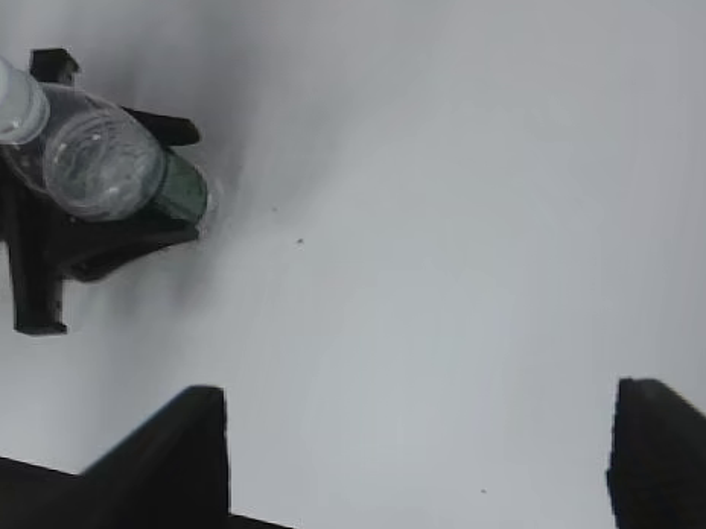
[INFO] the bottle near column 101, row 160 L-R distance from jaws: left 149 mm
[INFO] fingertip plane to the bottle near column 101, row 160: 256 mm
